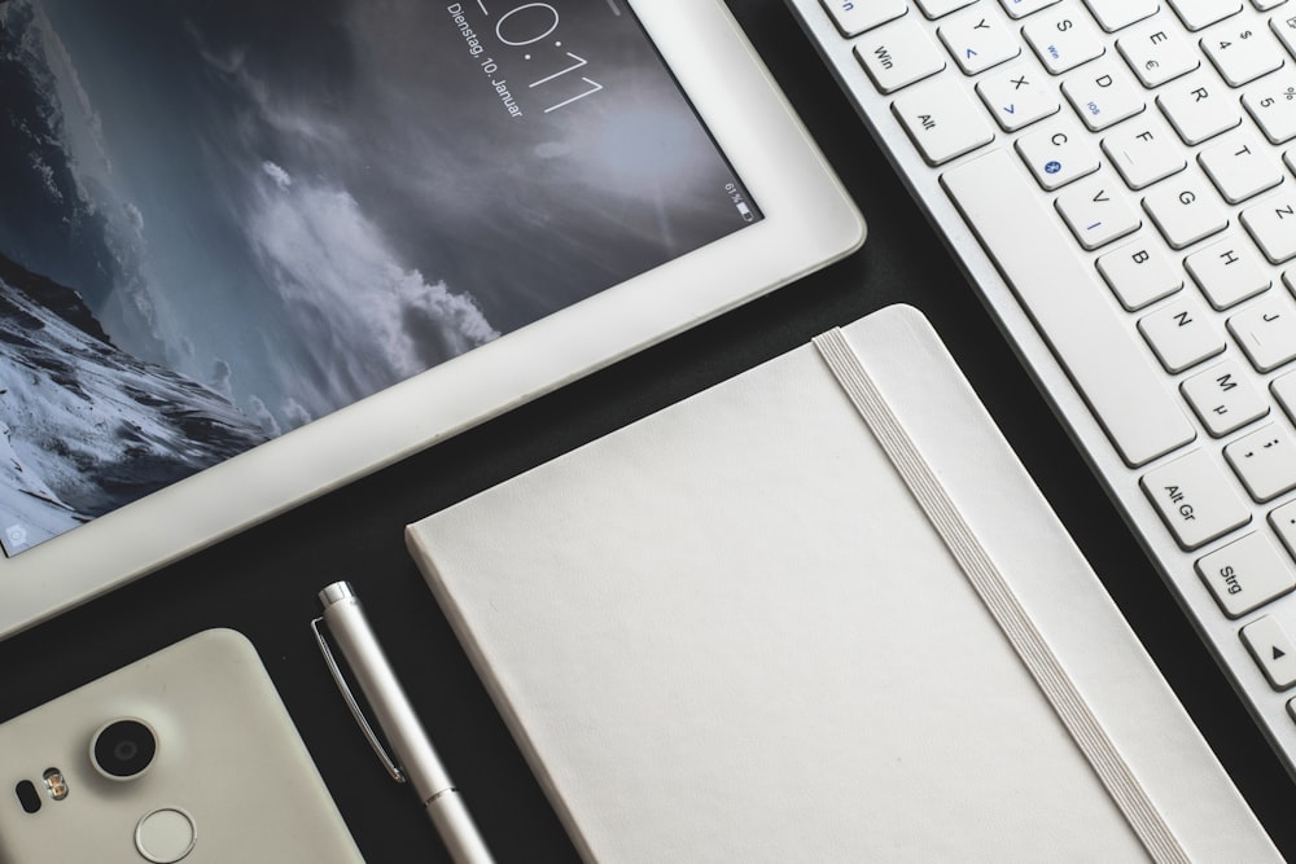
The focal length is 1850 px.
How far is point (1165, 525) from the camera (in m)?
0.467
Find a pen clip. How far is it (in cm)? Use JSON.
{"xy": [355, 705], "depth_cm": 46.8}
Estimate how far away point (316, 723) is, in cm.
46.9
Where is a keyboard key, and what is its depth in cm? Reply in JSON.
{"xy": [1068, 308], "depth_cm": 48.1}
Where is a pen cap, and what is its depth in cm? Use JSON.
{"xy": [384, 691], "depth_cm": 45.9}
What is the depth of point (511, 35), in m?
0.508
